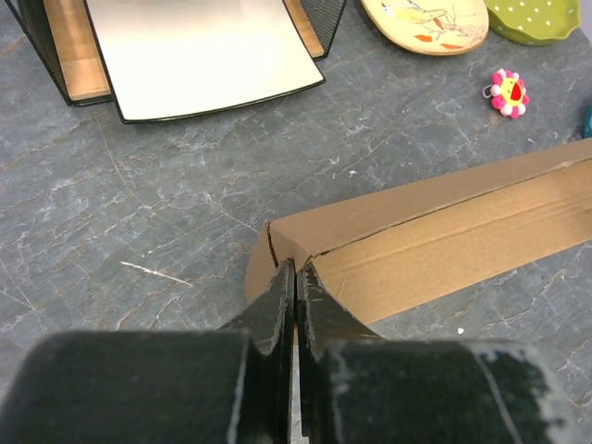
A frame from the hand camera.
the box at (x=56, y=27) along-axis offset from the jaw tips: 318 mm
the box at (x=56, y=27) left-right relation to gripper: left
